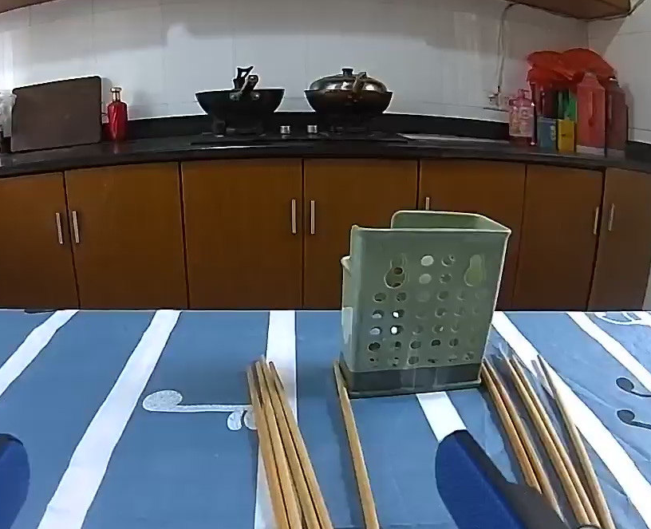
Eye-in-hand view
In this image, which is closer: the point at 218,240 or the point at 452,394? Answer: The point at 452,394.
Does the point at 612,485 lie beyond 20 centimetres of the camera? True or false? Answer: True.
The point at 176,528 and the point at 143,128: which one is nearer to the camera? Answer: The point at 176,528.
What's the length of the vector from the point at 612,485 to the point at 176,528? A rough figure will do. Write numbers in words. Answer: Thirty centimetres.
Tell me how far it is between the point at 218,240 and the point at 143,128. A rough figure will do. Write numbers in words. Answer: Seventy-four centimetres.
